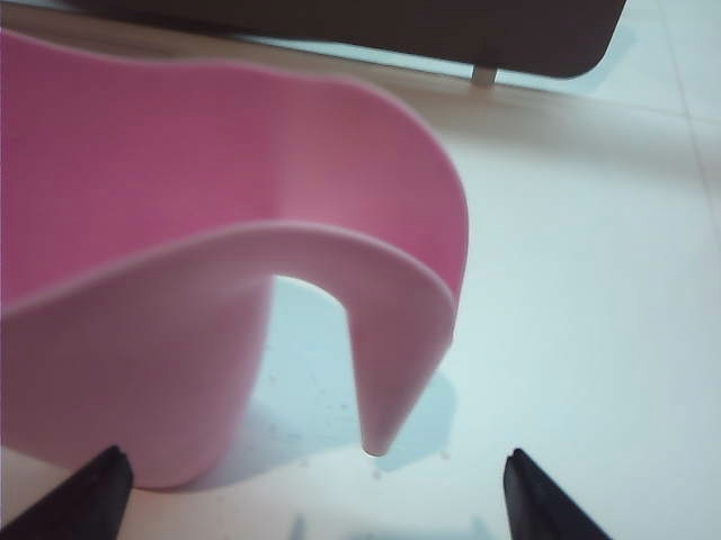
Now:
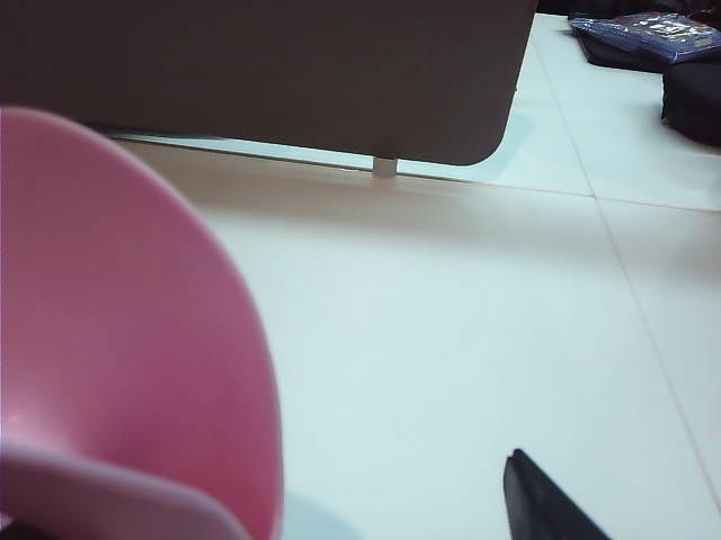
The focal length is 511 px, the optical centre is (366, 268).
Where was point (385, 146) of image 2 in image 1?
[488, 56]
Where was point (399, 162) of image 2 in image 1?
[498, 72]
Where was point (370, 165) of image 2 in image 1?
[469, 74]
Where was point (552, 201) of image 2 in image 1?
[645, 119]
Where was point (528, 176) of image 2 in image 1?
[624, 91]
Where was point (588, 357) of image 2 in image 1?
[659, 263]
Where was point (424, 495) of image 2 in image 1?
[508, 354]
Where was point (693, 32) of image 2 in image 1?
out of view
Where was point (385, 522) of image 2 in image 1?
[478, 369]
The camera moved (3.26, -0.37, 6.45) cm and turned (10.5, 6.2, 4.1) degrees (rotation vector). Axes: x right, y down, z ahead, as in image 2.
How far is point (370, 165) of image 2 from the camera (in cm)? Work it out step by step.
Match in image 1: (469, 74)
Lens distortion: small
Corrected for the turn = (469, 74) rotated by (-10.5, -6.2, -4.1) degrees = (399, 173)
Disparity in x = 399 − 370 = 29 px
Pixels from centre = 399 − 366 = 33 px
Depth = (focal length × move right − pixels from centre × move ahead) ÷ disparity = (511 × 3.26 − 33 × 6.45) ÷ 29 = (1665.86 − 212.85) ÷ 29 = 1453.01 ÷ 29 = 50.1 cm
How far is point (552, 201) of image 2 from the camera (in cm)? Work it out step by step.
Match in image 1: (645, 119)
Lens distortion: small
Corrected for the turn = (645, 119) rotated by (-10.5, -6.2, -4.1) degrees = (561, 205)
Disparity in x = 561 − 552 = 9 px, too small to triangulate
Estimated depth ≈ 47.8 cm
